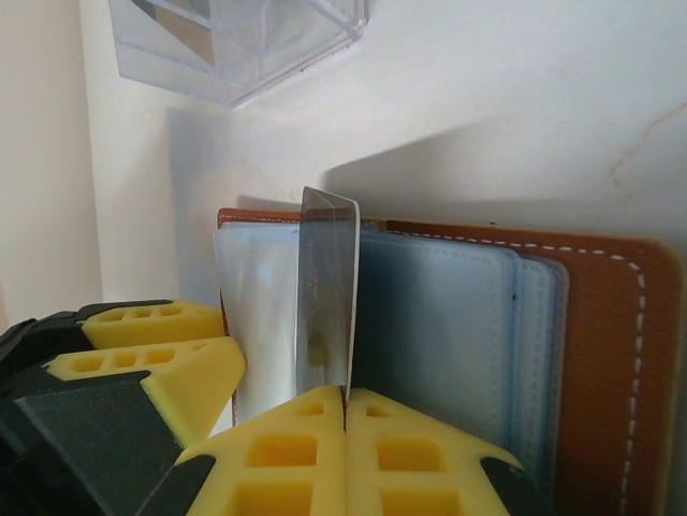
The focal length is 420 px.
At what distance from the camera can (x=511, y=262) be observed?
72mm

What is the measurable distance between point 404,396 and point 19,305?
2.300ft

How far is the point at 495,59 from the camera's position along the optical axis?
7.9 centimetres

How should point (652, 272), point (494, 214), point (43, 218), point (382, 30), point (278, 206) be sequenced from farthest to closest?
point (43, 218), point (278, 206), point (382, 30), point (494, 214), point (652, 272)

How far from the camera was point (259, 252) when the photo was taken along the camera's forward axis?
150mm

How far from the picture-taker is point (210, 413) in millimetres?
150

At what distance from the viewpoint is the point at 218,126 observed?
19.7 cm

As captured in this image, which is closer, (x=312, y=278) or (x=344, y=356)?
(x=344, y=356)

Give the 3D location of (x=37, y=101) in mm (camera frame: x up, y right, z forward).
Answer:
(232, -452, 620)

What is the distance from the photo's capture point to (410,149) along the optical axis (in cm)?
9.9

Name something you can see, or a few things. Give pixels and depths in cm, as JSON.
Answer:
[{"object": "box", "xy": [322, 48], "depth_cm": 12.4}, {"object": "card", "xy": [327, 290], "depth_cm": 10.5}, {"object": "open holder", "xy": [601, 355], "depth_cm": 6.5}]

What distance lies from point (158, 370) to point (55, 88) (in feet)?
2.25

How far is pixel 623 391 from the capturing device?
0.207 ft

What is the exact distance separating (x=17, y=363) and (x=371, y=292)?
0.14 m

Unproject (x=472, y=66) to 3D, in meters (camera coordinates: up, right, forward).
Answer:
(0.038, 0.026, 0.083)

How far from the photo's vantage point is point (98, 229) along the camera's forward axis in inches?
24.26

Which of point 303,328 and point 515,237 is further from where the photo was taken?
point 303,328
